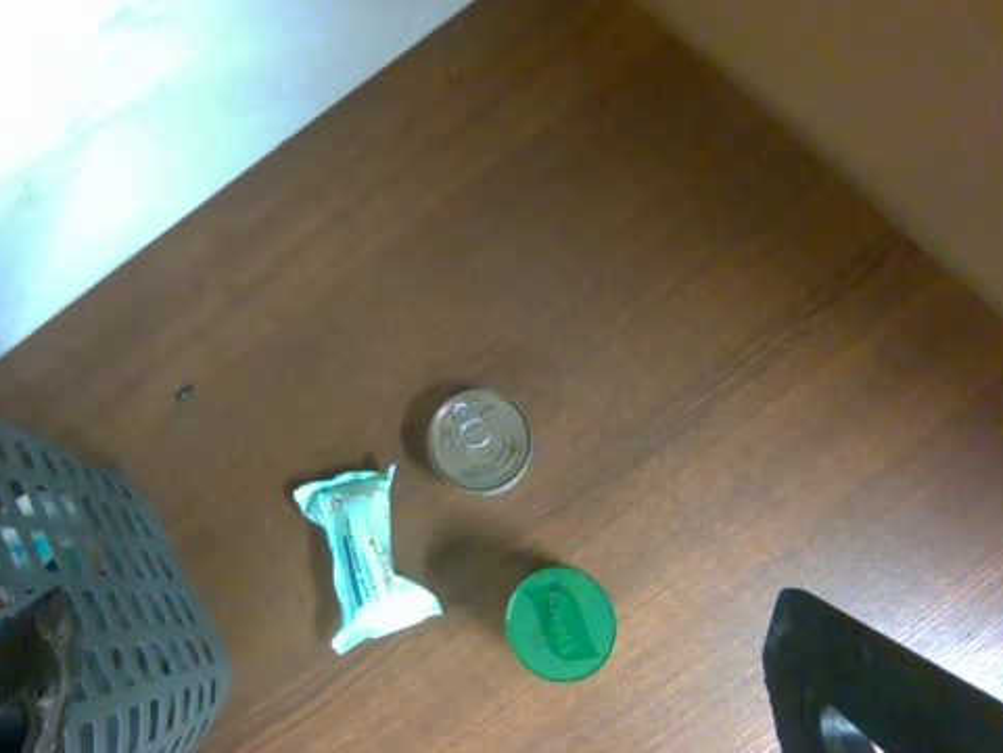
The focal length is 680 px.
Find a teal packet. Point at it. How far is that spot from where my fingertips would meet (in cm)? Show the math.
Where the fingertips would meet: pixel (425, 623), depth ≈ 9.5 cm
Teal packet: pixel (387, 603), depth ≈ 45.6 cm
Forward = object depth - fingertip depth = 45.6 - 9.5 = 36.1 cm
Right of the fingertips ≈ -2.6 cm
Down from the fingertips ≈ 11.9 cm
Distance = √(forward² + right² + down²) = √(36.1² + (-2.6)² + 11.9²) = 38.1 cm
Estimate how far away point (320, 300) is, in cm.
58.1
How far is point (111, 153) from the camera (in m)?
0.528
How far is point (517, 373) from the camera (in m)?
0.534
